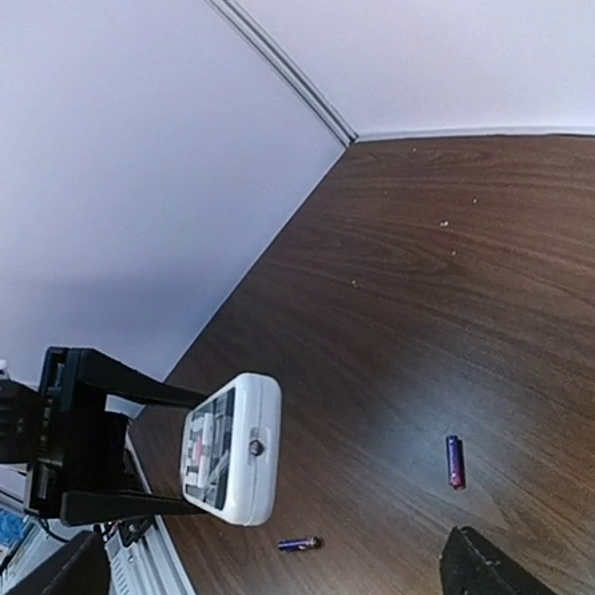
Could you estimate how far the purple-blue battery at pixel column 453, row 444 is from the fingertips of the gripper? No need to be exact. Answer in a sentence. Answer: Distance from the claw tips to the purple-blue battery at pixel column 453, row 444 is estimated at 30 cm.
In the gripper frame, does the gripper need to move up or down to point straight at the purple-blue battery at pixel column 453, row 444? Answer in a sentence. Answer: To aim directly at the purple-blue battery at pixel column 453, row 444, the end effector must shift, in its own frame, down.
